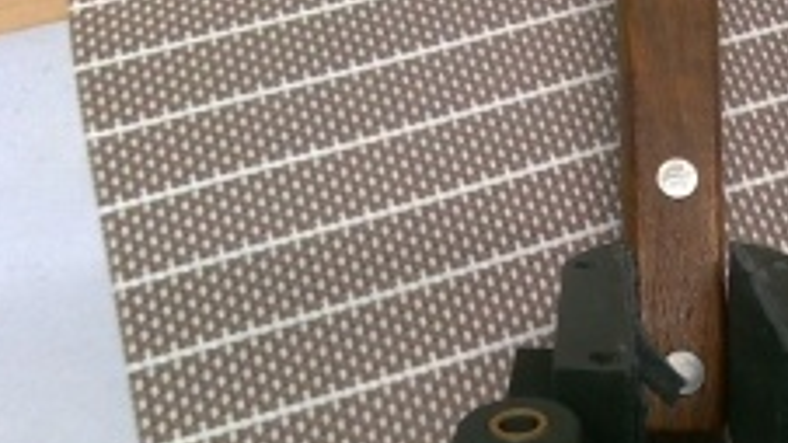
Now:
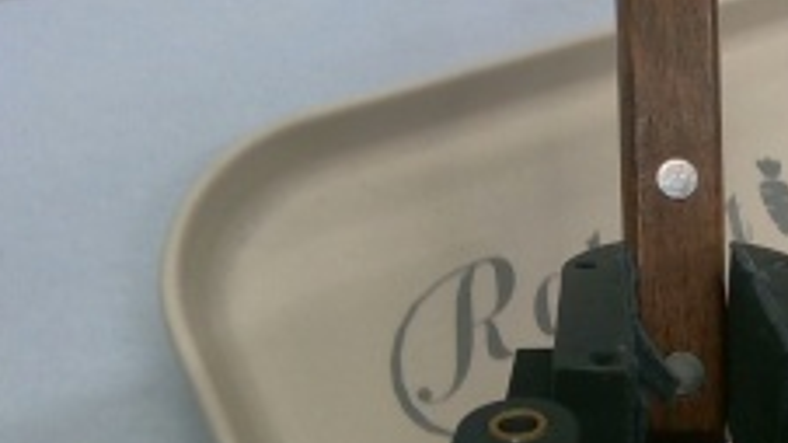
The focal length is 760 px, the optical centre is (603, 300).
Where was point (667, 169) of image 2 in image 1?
moved
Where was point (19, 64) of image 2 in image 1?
out of view
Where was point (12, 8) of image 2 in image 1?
out of view
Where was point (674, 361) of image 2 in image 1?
moved
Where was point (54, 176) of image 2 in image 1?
out of view
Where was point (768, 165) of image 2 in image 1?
out of view
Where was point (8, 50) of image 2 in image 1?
out of view
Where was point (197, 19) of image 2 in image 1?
out of view
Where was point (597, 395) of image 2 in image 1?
on the gripper
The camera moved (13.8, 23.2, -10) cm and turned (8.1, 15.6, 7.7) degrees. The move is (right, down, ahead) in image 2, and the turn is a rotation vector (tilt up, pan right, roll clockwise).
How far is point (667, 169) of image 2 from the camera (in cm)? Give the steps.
Match in image 1: it moved, so can't triangulate
Depth ≈ 9.9 cm
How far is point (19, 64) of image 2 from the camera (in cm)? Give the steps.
Match in image 1: out of view, so can't triangulate
Depth ≈ 14.7 cm
